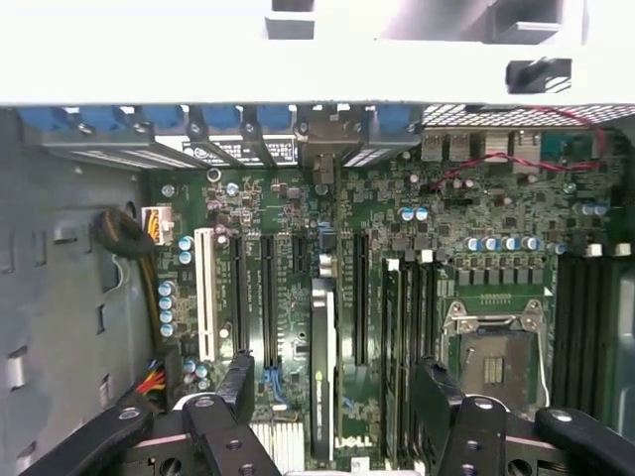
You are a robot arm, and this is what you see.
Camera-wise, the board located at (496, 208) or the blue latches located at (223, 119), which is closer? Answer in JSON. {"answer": "blue latches"}
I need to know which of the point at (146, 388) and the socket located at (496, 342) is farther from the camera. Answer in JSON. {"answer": "socket located at (496, 342)"}
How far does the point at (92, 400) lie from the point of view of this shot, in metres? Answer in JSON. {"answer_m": 0.193}
